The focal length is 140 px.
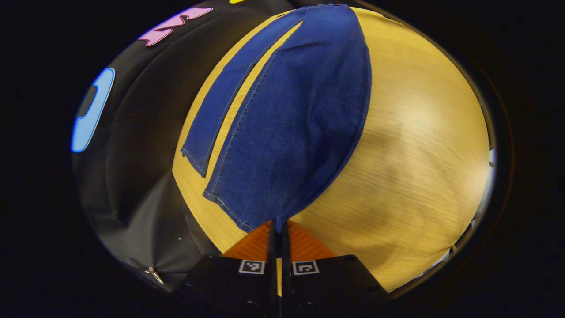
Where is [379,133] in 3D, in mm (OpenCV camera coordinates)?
(86, -28, 100)

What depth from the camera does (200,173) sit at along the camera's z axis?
0.272 m

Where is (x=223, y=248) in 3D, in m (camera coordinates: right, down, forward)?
(-0.109, 0.184, 0.198)

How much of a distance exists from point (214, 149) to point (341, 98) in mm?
240

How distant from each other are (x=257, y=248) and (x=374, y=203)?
0.100 m

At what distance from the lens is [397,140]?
0.295 ft

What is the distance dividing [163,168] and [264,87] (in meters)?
0.534

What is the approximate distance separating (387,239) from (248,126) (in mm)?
230

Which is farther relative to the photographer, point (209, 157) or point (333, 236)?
point (209, 157)

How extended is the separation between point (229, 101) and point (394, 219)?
1.103ft

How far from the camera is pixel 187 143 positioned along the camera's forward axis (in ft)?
1.144

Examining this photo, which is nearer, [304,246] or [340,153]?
[304,246]

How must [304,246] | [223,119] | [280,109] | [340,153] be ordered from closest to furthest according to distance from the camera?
[304,246], [340,153], [280,109], [223,119]

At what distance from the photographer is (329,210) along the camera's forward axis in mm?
117

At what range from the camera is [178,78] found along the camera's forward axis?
309mm

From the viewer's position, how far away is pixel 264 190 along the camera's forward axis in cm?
16.4

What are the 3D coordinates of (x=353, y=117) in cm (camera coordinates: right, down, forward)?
(6.7, -4.7, 11.5)

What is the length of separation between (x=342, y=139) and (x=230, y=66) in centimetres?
41.3

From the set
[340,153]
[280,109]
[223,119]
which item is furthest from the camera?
[223,119]

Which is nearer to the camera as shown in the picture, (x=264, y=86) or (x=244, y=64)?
(x=264, y=86)

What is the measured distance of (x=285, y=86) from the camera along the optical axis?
17.1cm

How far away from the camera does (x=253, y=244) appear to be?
86mm

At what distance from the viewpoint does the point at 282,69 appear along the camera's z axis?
0.596 feet
